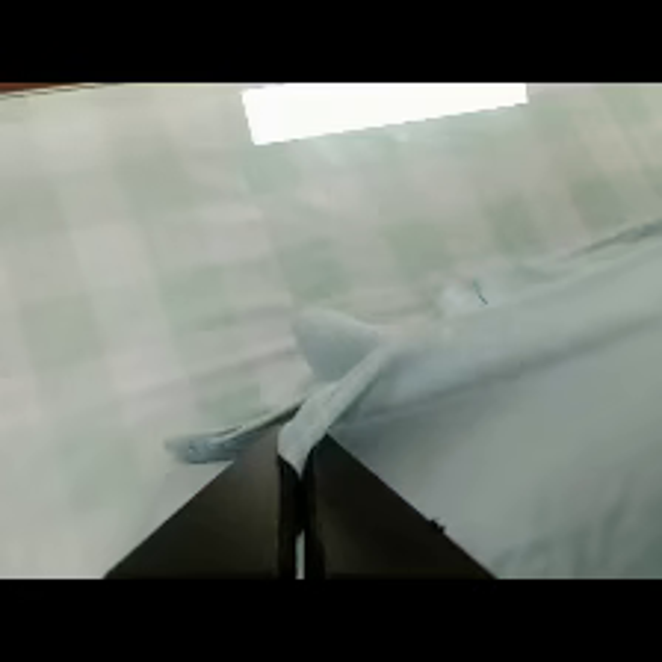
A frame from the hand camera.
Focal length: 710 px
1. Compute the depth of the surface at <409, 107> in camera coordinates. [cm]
52.0 centimeters
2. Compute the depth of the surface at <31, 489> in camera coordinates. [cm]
36.0 centimeters
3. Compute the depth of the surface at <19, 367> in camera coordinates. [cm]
38.2 centimeters
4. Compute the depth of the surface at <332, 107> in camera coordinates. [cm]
50.1 centimeters
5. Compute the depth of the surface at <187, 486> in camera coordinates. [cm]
38.0 centimeters
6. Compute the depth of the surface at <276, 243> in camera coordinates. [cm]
45.0 centimeters
